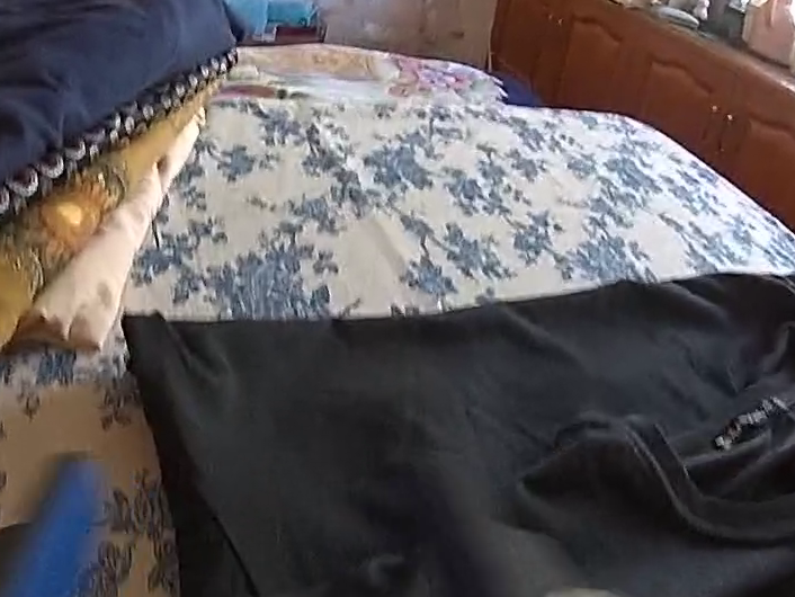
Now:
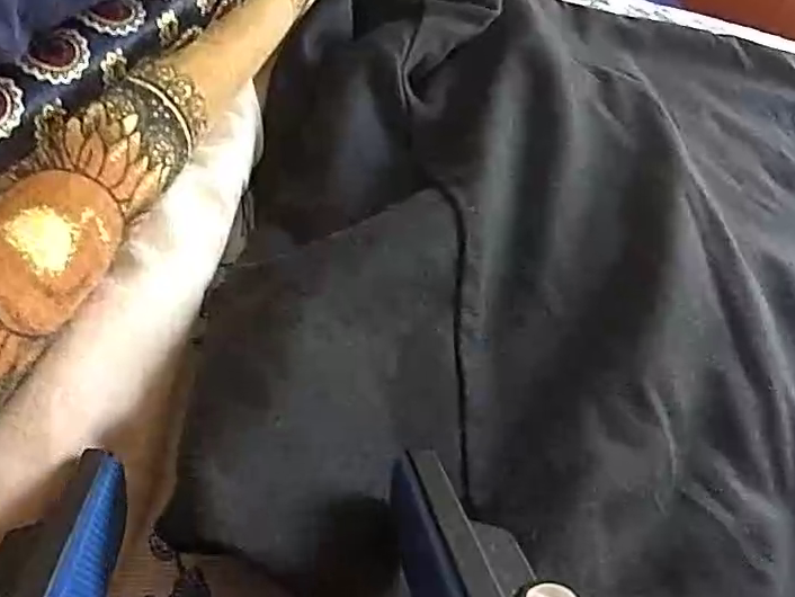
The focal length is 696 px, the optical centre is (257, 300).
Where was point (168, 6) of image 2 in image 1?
[113, 129]
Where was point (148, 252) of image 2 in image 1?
[110, 230]
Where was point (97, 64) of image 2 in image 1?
[88, 152]
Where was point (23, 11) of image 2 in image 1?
[63, 128]
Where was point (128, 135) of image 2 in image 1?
[100, 181]
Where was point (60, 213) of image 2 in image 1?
[76, 205]
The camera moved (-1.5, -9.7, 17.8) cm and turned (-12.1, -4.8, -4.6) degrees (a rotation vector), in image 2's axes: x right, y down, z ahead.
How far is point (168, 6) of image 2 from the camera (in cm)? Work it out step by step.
Same point in image 1: (113, 129)
Lens distortion: too large to triangulate
Estimated depth: about 13.8 cm
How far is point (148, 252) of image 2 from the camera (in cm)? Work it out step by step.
Same point in image 1: (110, 230)
Lens distortion: small
Without the rotation = (110, 230) rotated by (12.1, 4.8, 4.6) degrees = (177, 68)
Parallax in y = 68 - 252 = -184 px
Pixels from centre = 68 - 300 = -232 px
Depth = (focal length * move down - pixels from centre * move ahead) / parallax = (696 * (-9.7) - (-232) * 17.8) / (-184) = (-6751.2 - (-4129.6)) / (-184) = -2621.6 / (-184) = 14.2 cm
